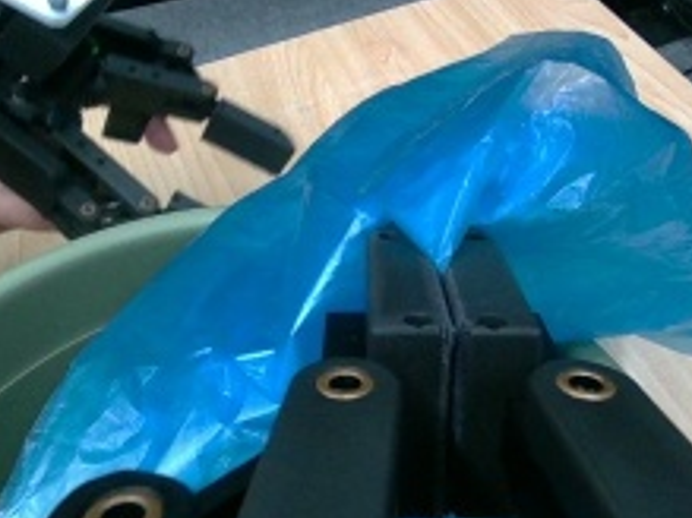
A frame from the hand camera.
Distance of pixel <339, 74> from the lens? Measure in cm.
approximately 53.3 centimetres
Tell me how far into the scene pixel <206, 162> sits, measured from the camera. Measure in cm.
approximately 48.6 centimetres
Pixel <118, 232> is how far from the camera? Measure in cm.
approximately 19.4 centimetres
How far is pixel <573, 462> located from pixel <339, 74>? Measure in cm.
approximately 49.9 centimetres
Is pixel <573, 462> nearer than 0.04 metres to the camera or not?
no
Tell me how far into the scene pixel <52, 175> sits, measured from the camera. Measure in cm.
approximately 25.0 centimetres
